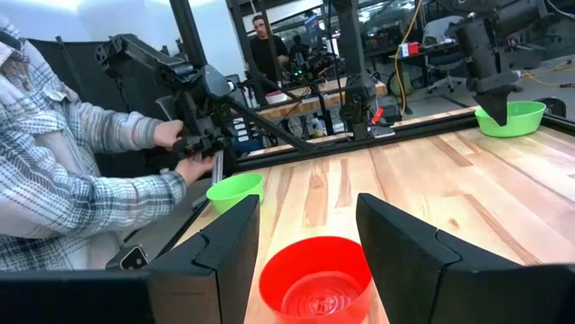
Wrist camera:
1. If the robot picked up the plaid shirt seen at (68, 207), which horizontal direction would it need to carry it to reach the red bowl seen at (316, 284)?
right
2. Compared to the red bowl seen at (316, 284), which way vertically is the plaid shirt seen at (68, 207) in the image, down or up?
up
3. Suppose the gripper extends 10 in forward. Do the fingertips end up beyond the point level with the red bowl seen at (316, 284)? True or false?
true
